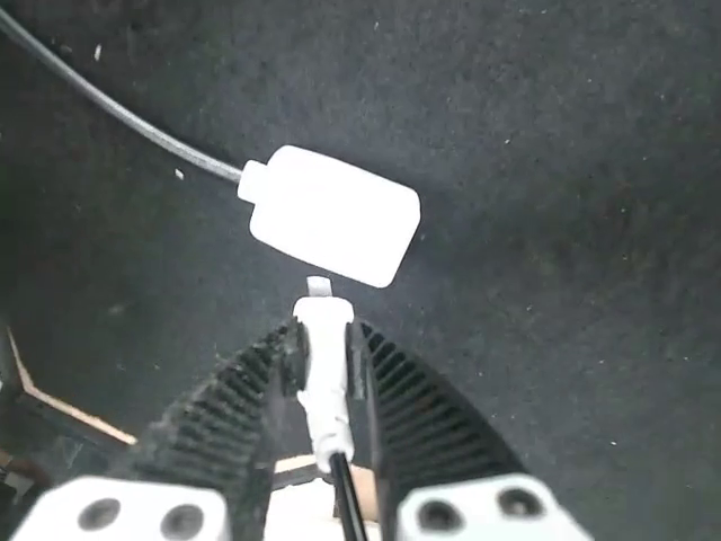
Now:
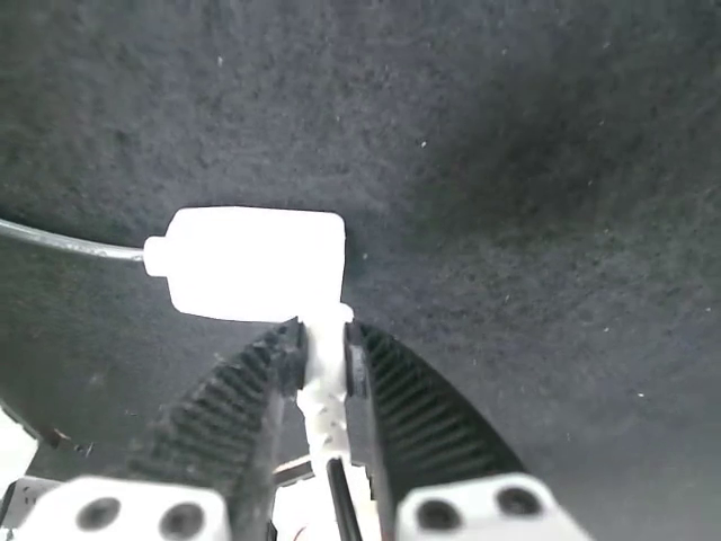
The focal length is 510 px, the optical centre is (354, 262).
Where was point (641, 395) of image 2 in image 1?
[614, 443]
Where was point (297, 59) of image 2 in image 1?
[438, 38]
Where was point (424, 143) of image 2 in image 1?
[508, 140]
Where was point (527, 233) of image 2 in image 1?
[565, 245]
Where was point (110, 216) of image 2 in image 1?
[215, 139]
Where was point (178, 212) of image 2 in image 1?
[283, 147]
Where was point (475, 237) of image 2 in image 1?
[522, 238]
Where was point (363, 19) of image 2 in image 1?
[500, 21]
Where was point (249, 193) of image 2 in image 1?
[349, 147]
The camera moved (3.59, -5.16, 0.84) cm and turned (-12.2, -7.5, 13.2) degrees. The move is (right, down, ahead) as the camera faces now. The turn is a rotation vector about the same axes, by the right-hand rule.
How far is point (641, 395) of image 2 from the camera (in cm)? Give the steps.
Same point in image 1: (614, 443)
Lens distortion: small
Corrected for the turn = (614, 443) rotated by (12.2, 7.5, -13.2) degrees = (716, 265)
Disparity in y = 265 − 395 = -130 px
Pixels from centre = 265 − 262 = 3 px
Depth = (focal length × move down − pixels from centre × move ahead) / disparity = (510 × (-5.16) − 3 × 0.84) / (-130) = (-2631.6 − 2.52) / (-130) = -2634.12 / (-130) = 20.3 cm
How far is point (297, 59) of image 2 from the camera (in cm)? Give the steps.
Same point in image 1: (438, 38)
Lens distortion: small
Corrected for the turn = (438, 38) rotated by (12.2, 7.5, -13.2) degrees = (448, -140)
Disparity in y = -140 − 59 = -199 px
Pixels from centre = -140 − 262 = -402 px
Depth = (focal length × move down − pixels from centre × move ahead) / disparity = (510 × (-5.16) − (-402) × 0.84) / (-199) = (-2631.6 − (-337.68)) / (-199) = -2293.92 / (-199) = 11.5 cm
